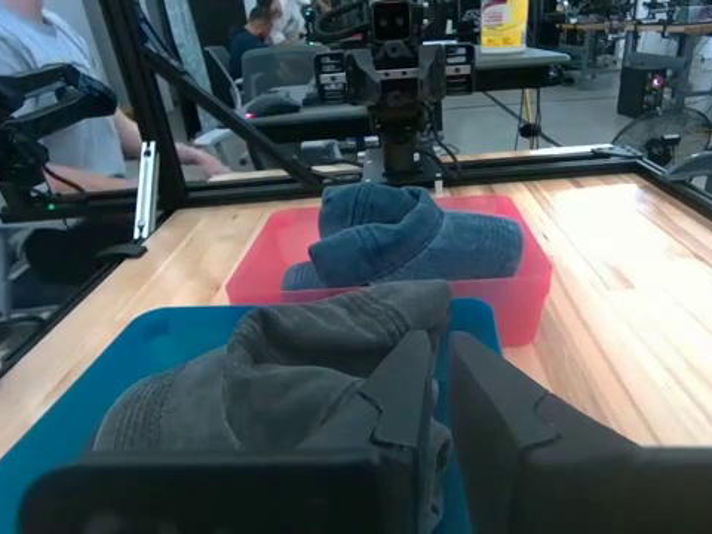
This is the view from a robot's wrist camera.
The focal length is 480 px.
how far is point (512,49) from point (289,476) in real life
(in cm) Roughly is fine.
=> 122
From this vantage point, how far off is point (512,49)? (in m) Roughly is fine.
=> 1.08
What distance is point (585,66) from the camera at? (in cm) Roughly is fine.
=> 467
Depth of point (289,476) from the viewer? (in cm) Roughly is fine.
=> 3
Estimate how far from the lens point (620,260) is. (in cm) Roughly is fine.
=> 49
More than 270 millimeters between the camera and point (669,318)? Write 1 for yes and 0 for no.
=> 1
